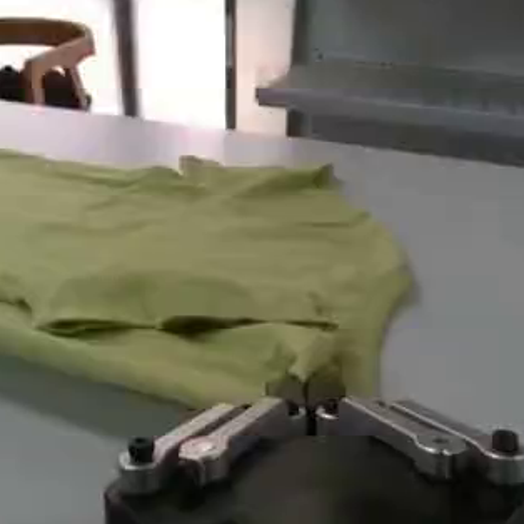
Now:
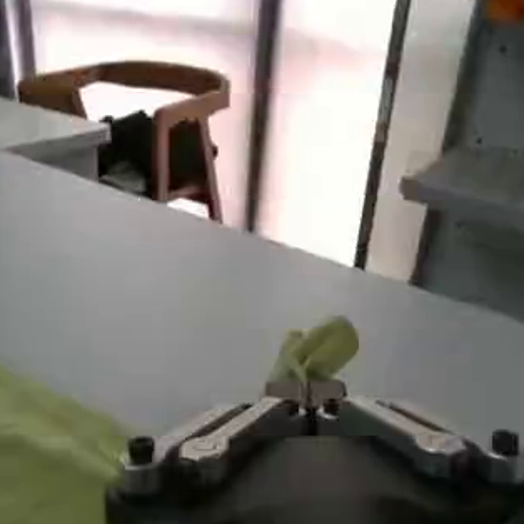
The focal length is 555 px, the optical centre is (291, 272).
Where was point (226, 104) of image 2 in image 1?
[91, 50]
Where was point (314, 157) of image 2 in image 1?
[183, 94]
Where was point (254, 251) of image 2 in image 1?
[137, 125]
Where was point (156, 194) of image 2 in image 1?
hidden
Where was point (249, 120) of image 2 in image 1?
[116, 66]
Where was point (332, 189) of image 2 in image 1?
[205, 121]
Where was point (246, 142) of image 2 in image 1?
[116, 88]
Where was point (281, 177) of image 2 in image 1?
[155, 117]
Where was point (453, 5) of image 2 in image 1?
out of view
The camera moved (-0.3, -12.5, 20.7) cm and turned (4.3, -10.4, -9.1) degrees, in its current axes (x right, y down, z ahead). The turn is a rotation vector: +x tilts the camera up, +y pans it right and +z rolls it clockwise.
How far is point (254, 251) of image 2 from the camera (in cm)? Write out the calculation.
Match in image 1: (137, 125)
Lens distortion: small
Corrected for the turn = (137, 125) rotated by (-4.3, 10.4, 9.1) degrees = (263, 159)
Parallax in y = 159 − 251 = -92 px
Pixels from centre = 159 − 272 = -113 px
Depth = (focal length × move down − pixels from centre × move ahead) / parallax = (555 × (-12.5) − (-113) × 20.7) / (-92) = (-6937.5 − (-2339.1)) / (-92) = -4598.4 / (-92) = 50.0 cm
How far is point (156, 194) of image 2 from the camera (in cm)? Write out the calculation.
Match in image 1: hidden, so can't triangulate
Depth ≈ 149.3 cm
